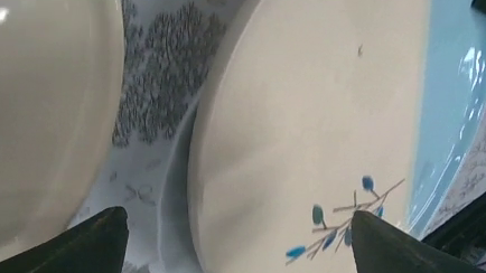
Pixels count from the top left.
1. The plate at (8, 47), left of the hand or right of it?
Pretty sure it's left.
